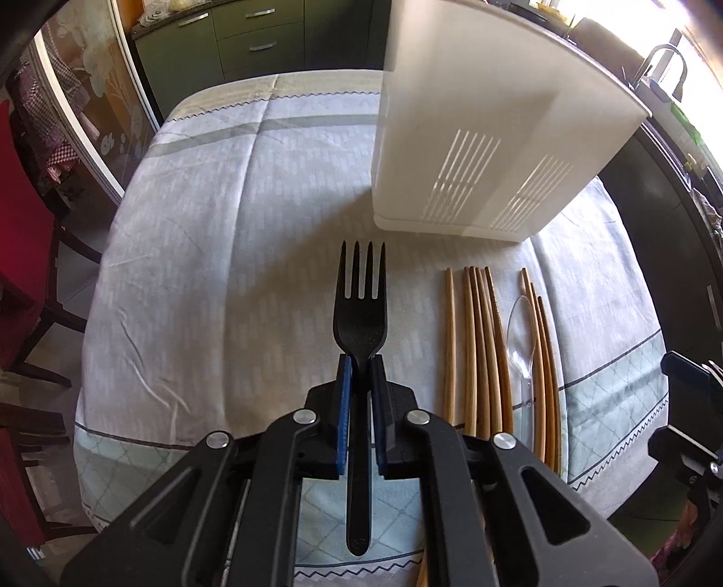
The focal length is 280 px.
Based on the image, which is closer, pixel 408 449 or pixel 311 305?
pixel 408 449

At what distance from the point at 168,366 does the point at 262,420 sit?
7.4 centimetres

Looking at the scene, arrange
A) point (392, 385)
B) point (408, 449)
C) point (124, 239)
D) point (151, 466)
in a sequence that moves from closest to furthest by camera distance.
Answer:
1. point (408, 449)
2. point (392, 385)
3. point (151, 466)
4. point (124, 239)

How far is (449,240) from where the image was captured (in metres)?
0.195

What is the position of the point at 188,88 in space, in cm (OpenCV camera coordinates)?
(-91.0, -110.8, 95.8)

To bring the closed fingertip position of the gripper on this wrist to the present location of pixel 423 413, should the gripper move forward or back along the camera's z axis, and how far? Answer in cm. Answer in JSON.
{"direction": "back", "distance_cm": 5.2}

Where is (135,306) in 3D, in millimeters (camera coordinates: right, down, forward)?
(-166, 8, 158)

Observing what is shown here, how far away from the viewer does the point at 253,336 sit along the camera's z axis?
0.160 metres

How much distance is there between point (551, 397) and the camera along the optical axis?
0.505 feet

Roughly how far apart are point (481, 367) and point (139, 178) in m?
0.350

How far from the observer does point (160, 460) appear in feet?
0.401

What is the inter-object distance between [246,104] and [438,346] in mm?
324

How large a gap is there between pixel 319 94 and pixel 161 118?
147.5 centimetres

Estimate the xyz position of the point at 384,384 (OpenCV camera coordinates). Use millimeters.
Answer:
(9, 31, 95)

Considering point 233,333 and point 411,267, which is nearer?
point 233,333

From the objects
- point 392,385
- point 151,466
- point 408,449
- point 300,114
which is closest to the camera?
point 408,449

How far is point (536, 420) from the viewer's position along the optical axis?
150mm

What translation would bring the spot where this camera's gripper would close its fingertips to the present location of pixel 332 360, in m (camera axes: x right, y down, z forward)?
(-0.015, 0.003, 0.028)

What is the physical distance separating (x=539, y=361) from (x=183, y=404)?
9.45 inches

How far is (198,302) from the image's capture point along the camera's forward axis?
164 millimetres

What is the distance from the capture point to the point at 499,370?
0.162 m

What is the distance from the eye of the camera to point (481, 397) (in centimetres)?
15.5

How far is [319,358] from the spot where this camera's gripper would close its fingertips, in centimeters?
3.6

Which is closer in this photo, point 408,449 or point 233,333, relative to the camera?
point 408,449

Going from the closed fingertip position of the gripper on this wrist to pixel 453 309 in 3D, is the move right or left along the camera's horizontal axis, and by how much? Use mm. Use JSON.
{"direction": "right", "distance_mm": 61}

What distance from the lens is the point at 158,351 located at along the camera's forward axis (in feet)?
0.490

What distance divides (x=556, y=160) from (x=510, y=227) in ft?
0.240
